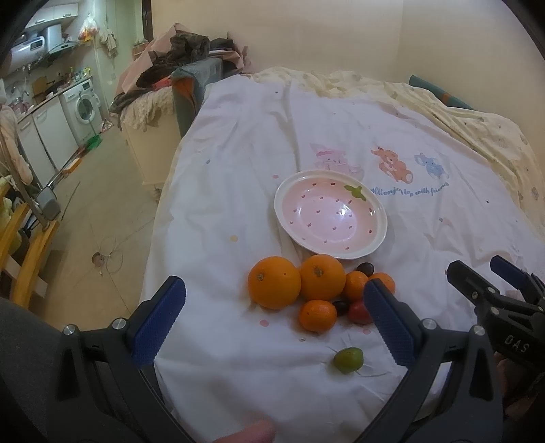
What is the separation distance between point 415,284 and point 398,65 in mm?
1954

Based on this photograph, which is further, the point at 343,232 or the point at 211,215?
the point at 343,232

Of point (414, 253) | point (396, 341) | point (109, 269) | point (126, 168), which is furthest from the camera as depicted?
point (126, 168)

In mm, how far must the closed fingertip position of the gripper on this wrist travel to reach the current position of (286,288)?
99

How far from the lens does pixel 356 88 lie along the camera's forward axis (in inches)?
37.99

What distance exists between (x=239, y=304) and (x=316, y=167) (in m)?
0.327

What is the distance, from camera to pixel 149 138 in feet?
2.425

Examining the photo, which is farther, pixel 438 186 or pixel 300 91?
pixel 300 91

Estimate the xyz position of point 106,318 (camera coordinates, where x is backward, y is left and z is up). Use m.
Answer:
(-0.607, 0.720, -0.429)

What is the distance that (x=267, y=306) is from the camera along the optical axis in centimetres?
22.4

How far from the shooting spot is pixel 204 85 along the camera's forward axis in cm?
49.5

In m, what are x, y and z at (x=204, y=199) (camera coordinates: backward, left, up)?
(-0.328, 0.113, 0.031)

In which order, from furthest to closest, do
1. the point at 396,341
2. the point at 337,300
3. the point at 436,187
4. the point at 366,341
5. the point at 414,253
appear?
1. the point at 436,187
2. the point at 414,253
3. the point at 337,300
4. the point at 366,341
5. the point at 396,341

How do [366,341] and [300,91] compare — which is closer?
[366,341]

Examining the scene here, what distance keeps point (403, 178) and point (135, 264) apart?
3.442 ft

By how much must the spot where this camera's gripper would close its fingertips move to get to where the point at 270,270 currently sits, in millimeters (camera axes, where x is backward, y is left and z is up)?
(-97, 3, -22)

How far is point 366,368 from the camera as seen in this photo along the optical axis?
17.6 centimetres

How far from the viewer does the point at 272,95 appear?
2.323 ft

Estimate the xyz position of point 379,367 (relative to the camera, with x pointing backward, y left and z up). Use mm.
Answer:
(-174, -121, -171)

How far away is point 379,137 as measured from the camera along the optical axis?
55.8 cm

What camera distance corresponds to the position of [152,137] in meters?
0.740

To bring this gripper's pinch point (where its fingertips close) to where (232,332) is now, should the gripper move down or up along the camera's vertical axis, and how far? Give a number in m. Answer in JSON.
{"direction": "down", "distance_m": 0.089}

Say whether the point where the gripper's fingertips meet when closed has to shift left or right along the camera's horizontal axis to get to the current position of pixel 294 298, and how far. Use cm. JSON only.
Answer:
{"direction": "right", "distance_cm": 2.3}

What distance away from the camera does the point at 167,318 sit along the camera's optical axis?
0.266ft

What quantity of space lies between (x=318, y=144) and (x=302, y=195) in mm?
204

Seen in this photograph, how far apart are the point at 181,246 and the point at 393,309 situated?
269mm

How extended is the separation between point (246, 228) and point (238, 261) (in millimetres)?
59
